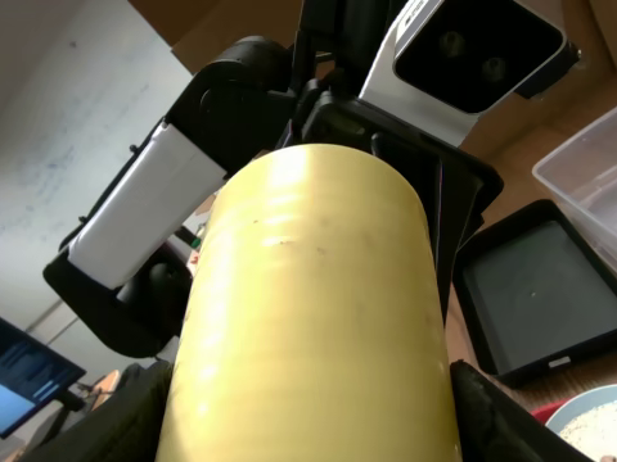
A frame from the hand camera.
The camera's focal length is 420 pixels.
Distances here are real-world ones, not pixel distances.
Going straight from the point at [366, 216] to the point at [67, 49] covers 245.0 cm.
In the comparison between the point at [561, 289] and the point at [455, 297], the closer to the camera is the point at [561, 289].
The distance from the camera to the point at [67, 49] comes out to 203.7 cm.
The straight-line distance between the point at [474, 336] and the point at [561, 289] is 13.0 cm.
